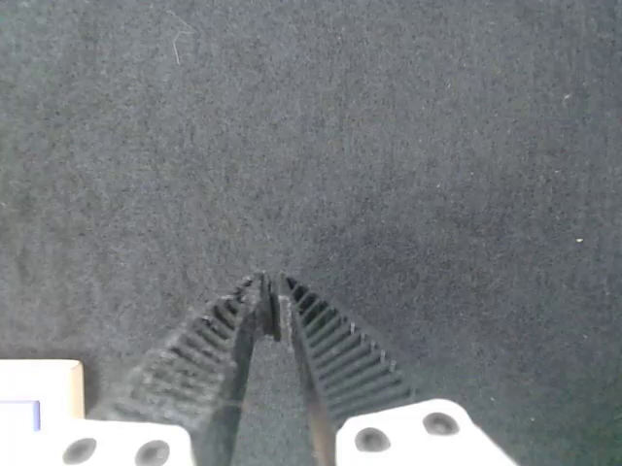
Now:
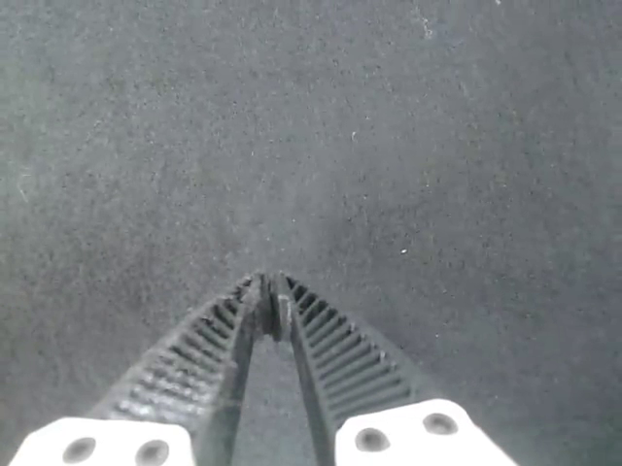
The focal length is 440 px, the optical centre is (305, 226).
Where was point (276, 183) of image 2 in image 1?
[465, 127]
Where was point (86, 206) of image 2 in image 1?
[245, 90]
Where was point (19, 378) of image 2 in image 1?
[123, 260]
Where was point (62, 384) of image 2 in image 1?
[171, 279]
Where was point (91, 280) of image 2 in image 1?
[231, 175]
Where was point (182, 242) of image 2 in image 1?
[342, 162]
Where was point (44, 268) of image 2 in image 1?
[179, 147]
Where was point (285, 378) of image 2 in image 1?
[414, 337]
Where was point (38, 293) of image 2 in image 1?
[166, 173]
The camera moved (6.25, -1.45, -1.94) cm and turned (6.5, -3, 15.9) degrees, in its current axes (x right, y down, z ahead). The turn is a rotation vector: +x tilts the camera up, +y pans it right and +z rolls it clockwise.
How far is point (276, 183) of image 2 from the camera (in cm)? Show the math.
Match in image 1: (465, 127)
Lens distortion: small
Corrected for the turn = (465, 127) rotated by (-6.5, 3, -15.9) degrees = (461, 134)
Disparity in x = 461 - 276 = 185 px
Pixels from centre = 461 - 305 = 156 px
Depth = (focal length · move right - pixels from centre · move ahead) / disparity = (440 · 6.25 - 156 · (-1.94)) / 185 = (2750 - (-302.64)) / 185 = 3052.64 / 185 = 16.5 cm
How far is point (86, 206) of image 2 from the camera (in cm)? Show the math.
Match in image 1: (245, 90)
Lens distortion: small
Corrected for the turn = (245, 90) rotated by (-6.5, 3, -15.9) degrees = (242, 161)
Disparity in x = 242 - 86 = 156 px
Pixels from centre = 242 - 305 = -63 px
Depth = (focal length · move right - pixels from centre · move ahead) / disparity = (440 · 6.25 - (-63) · (-1.94)) / 156 = (2750 - 122.22) / 156 = 2627.78 / 156 = 16.8 cm
